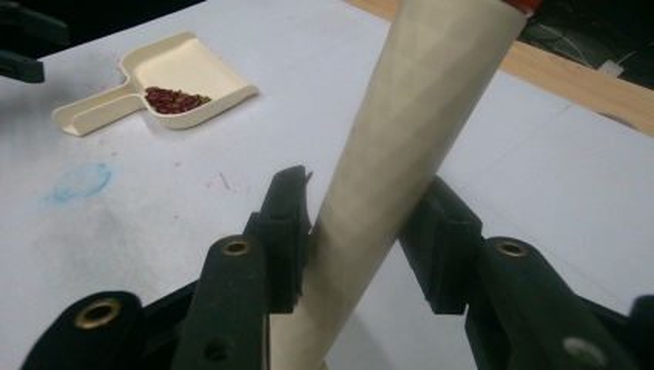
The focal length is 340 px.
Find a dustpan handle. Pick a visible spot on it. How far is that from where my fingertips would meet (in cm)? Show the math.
Where the fingertips would meet: at (352, 210), depth ≈ 11.2 cm
Dustpan handle: at (87, 114), depth ≈ 33.7 cm
Forward = object depth - fingertip depth = 33.7 - 11.2 = 22.5 cm
Right of the fingertips ≈ -25.1 cm
Down from the fingertips ≈ -8.0 cm
Straight-line distance = sqrt(forward^2 + right^2 + down^2) = sqrt(22.5^2 + (-25.1)^2 + (-8.0)^2) = 34.6 cm
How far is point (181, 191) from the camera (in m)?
0.277
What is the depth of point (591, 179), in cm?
24.5
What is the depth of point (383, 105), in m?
0.073
